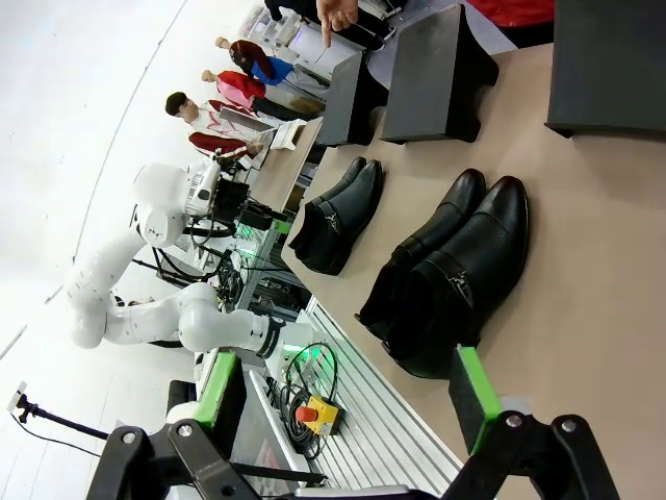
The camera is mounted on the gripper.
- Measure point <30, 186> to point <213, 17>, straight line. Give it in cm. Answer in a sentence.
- Going straight from point <30, 186> to point <213, 17> covers 295.6cm.
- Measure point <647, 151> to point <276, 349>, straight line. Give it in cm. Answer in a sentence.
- Going straight from point <647, 151> to point <276, 349> covers 98.9cm.
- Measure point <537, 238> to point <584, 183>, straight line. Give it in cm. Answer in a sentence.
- Going straight from point <537, 238> to point <584, 183> covers 8.8cm.
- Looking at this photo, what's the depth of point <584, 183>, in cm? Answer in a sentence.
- Measured from the camera, point <584, 183> is 36.0cm away.
